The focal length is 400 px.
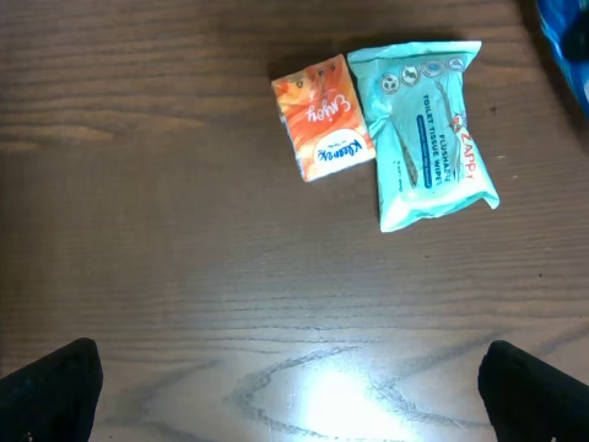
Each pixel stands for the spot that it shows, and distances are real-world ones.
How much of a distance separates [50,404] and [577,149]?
34.8cm

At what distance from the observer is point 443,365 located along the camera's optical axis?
0.992 feet

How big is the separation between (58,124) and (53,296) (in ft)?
0.451

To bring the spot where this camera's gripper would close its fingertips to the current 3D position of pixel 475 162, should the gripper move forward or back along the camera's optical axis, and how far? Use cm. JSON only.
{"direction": "forward", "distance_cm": 15.9}

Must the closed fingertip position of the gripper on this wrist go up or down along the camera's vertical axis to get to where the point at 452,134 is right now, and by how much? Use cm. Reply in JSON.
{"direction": "up", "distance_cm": 8.9}

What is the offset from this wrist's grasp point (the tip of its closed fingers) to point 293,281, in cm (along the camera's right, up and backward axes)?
(0.2, -1.2, -21.1)

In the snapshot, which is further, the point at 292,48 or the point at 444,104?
the point at 292,48

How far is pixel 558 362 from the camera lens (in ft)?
0.978

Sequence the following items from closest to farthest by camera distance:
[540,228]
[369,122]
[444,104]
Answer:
[444,104] < [369,122] < [540,228]

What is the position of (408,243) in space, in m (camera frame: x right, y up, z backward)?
(0.085, -0.017, -0.302)

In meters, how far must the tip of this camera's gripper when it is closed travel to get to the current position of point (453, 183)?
0.201

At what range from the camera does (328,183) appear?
30.3 centimetres

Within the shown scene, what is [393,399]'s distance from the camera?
0.305 m

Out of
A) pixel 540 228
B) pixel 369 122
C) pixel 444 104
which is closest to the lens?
pixel 444 104

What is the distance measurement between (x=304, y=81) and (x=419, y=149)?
0.294 feet

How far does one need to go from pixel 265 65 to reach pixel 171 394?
267mm

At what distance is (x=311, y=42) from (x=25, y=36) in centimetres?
22.8

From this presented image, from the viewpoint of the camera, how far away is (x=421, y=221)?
0.988 ft

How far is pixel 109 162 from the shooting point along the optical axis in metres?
0.310

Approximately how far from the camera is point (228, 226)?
0.307 m

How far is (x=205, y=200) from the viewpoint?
308 millimetres

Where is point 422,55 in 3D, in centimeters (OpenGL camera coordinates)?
(8.6, 11.1, -27.0)

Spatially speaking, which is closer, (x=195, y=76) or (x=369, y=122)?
(x=369, y=122)

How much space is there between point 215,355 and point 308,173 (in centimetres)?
15.9

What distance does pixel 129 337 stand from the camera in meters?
0.312

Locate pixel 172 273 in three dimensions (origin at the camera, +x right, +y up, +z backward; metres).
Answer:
(-0.096, -0.041, -0.310)

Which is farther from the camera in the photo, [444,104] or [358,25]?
[358,25]
